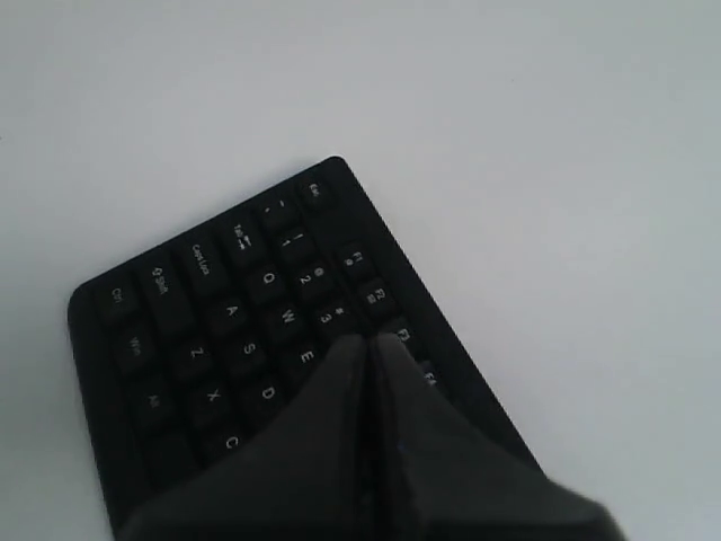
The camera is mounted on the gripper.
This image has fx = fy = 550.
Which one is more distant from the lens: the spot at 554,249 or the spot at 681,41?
The spot at 681,41.
